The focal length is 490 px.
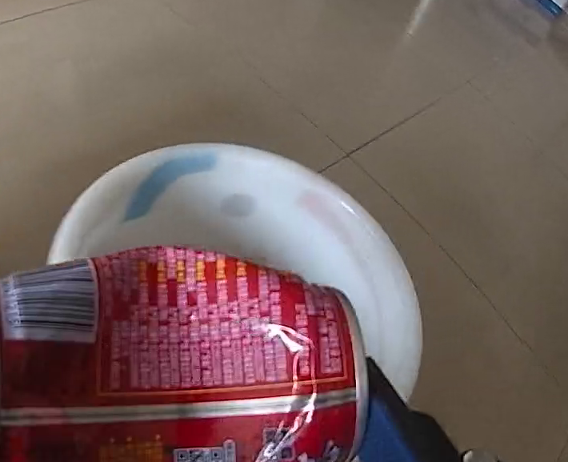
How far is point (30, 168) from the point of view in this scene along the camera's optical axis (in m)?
0.58

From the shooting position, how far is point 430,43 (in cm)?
124.0

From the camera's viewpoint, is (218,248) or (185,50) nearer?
(218,248)

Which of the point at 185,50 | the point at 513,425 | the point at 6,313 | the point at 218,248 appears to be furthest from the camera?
the point at 185,50

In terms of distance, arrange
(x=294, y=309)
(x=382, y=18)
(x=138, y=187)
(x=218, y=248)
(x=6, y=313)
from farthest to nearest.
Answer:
(x=382, y=18) > (x=218, y=248) > (x=138, y=187) > (x=294, y=309) > (x=6, y=313)

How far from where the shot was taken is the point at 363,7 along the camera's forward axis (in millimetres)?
1230

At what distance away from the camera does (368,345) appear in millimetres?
274

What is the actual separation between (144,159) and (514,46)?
1.70 meters

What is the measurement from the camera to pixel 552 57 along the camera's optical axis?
67.17 inches

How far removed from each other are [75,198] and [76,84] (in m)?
0.23

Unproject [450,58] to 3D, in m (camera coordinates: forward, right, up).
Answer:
(1.231, 0.471, 0.457)

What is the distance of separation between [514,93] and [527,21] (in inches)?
37.68

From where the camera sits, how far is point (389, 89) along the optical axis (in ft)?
3.26

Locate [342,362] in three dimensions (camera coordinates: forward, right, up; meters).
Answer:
(0.100, 0.013, -0.027)

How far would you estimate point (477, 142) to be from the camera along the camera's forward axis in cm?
100.0

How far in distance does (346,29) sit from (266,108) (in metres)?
0.45

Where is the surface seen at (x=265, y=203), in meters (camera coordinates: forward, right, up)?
(0.306, -0.012, 0.017)

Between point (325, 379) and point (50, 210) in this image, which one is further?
point (50, 210)

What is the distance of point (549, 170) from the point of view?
1.07 meters

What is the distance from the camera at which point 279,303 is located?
0.337ft

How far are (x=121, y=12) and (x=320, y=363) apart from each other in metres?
0.94

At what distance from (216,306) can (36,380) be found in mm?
38

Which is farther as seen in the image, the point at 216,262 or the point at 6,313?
the point at 216,262
